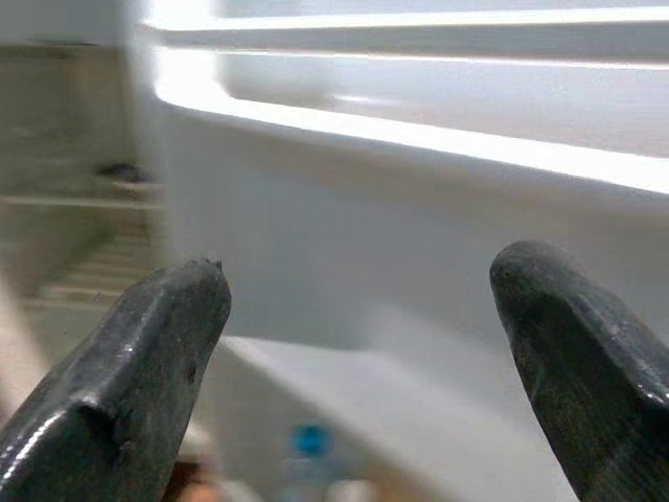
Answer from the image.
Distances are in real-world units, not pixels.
The distance from point (510, 284) to point (603, 360) is 0.03 m.
Seen from the camera, point (502, 271) lies at a depth of 0.09 m.
Depth comparison of point (603, 360) and point (510, 284): the farther is point (510, 284).
The range from the camera to point (98, 335) is 0.06 m.
The scene depth at point (575, 479) is 0.07 m.
Along the camera's viewing axis, point (599, 337) is 0.06 m out.
The z-distance from the camera to point (560, 352) is 0.07 m.
